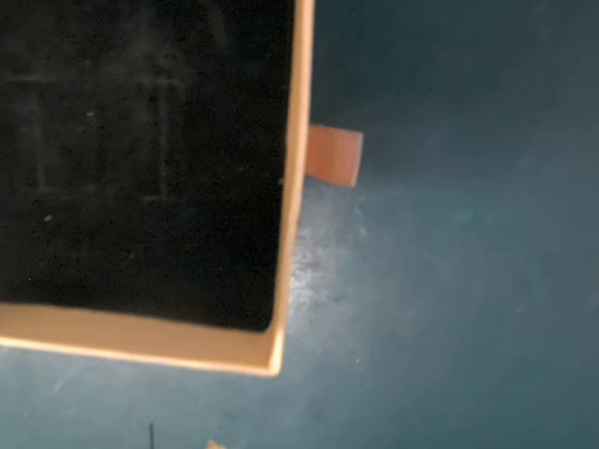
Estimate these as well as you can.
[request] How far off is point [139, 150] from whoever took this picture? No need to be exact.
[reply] Roughly 0.12 m
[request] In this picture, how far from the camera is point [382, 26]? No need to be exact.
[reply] Roughly 0.14 m
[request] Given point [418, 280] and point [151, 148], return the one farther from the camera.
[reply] Point [418, 280]
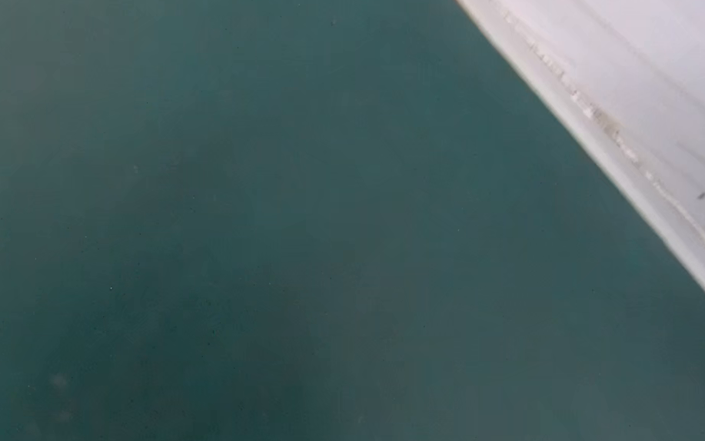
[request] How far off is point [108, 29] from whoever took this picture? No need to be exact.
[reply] Roughly 0.20 m
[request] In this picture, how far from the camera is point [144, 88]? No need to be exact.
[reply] Roughly 0.20 m
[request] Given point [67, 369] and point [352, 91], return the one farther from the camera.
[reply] Point [352, 91]
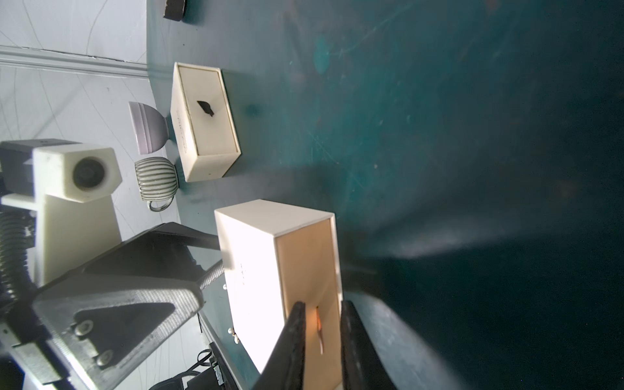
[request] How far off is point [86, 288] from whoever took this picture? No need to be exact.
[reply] Roughly 0.13 m
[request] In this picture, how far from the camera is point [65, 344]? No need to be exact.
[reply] Roughly 0.13 m
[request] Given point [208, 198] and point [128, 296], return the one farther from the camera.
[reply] Point [208, 198]
